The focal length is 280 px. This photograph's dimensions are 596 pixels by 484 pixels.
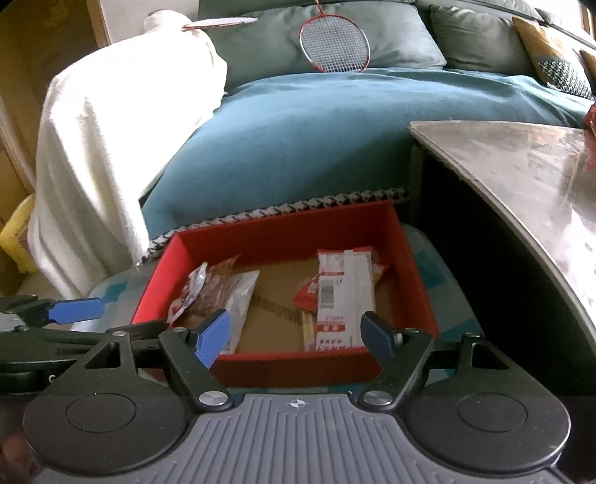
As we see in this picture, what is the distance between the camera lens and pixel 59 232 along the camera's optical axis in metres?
0.356

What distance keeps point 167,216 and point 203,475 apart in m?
0.348

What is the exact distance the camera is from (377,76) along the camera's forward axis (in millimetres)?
533

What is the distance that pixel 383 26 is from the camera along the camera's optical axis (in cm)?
62.8

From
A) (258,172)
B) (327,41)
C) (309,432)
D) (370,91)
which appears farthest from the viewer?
(327,41)

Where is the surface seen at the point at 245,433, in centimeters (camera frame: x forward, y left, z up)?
(4.6, 1.0, -3.6)

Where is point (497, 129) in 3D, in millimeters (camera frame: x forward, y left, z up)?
(260, -253, 155)

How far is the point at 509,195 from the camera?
165mm

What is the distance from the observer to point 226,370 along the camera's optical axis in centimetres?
21.5

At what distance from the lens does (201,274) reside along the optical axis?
0.323 meters

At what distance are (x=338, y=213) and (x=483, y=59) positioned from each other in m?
0.975

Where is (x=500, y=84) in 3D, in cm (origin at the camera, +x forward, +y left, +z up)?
(36.1, -39.8, 32.9)

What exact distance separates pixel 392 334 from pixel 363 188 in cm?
26.6

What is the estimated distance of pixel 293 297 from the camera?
1.038 feet

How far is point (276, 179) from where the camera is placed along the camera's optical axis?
317mm

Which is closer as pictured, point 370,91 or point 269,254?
point 269,254

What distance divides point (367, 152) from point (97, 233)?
42.0 centimetres

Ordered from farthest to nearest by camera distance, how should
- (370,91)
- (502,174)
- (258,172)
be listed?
(370,91) → (258,172) → (502,174)

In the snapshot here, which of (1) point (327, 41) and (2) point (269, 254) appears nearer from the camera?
(2) point (269, 254)

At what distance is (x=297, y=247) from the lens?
347 millimetres

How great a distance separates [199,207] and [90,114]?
19.6cm

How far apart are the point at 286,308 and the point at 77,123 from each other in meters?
0.351

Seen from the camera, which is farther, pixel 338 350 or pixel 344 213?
pixel 344 213
